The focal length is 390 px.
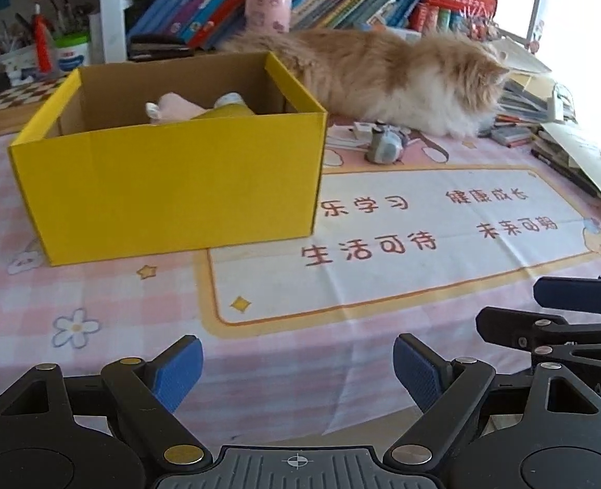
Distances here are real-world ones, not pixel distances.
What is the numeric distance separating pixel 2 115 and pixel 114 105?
0.853 feet

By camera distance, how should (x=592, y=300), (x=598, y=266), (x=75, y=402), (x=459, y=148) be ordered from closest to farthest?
(x=75, y=402) → (x=592, y=300) → (x=598, y=266) → (x=459, y=148)

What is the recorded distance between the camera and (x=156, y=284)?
28.5 centimetres

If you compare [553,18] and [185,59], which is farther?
[553,18]

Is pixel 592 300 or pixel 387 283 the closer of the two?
pixel 592 300

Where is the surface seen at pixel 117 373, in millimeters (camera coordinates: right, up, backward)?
(-45, -32, -85)

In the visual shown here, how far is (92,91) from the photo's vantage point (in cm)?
38.1

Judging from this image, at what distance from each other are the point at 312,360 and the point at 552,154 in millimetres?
573

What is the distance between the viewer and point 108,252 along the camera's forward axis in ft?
0.958

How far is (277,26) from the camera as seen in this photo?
0.635 meters

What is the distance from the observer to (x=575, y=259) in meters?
0.361

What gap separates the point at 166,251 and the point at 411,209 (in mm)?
246

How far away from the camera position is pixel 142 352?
0.237m

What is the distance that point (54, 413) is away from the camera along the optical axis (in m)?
0.063

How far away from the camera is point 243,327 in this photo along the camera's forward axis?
264 millimetres

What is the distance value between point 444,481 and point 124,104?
467 mm

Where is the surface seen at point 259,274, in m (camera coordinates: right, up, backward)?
(-0.032, -0.024, -0.304)

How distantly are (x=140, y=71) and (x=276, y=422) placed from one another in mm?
394

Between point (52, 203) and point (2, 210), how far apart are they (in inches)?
6.58

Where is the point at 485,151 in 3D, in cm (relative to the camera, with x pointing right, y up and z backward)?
(28.8, 14.4, -54.6)

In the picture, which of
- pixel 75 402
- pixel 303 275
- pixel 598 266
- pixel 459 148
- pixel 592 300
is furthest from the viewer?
pixel 459 148

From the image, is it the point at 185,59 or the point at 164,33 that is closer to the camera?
the point at 185,59

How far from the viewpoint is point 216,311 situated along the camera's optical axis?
0.272 meters
